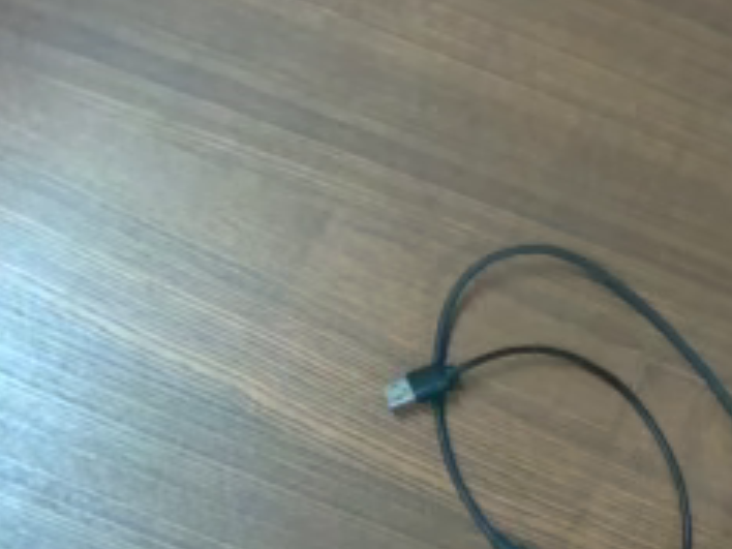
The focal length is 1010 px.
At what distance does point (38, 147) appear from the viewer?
0.486 meters

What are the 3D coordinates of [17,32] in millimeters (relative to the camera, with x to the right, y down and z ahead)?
(-165, -114, 507)

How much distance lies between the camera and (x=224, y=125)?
19.46 inches

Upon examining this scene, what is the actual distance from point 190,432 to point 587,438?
6.98 inches

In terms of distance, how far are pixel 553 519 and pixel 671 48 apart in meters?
0.253

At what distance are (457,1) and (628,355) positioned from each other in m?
0.201

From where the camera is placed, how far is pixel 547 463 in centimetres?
44.3

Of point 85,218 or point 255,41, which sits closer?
point 85,218

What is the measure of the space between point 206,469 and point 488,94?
22.8cm

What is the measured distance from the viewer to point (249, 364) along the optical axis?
0.453 m

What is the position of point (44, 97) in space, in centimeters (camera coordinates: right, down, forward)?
(-15.0, -8.2, 49.5)

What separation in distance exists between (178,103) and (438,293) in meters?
0.154

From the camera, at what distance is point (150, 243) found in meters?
0.472

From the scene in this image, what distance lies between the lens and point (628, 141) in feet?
1.648

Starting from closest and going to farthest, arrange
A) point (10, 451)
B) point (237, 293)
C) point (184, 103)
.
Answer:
point (10, 451) → point (237, 293) → point (184, 103)

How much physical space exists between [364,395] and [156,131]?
0.160m

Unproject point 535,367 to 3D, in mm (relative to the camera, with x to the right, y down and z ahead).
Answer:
(78, 43, 459)

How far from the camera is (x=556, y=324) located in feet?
1.531

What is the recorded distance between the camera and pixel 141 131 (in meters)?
0.491

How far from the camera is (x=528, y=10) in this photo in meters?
0.526

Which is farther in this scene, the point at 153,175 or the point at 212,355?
the point at 153,175

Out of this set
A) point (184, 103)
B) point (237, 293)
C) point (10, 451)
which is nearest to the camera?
point (10, 451)

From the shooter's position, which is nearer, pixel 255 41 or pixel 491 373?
pixel 491 373
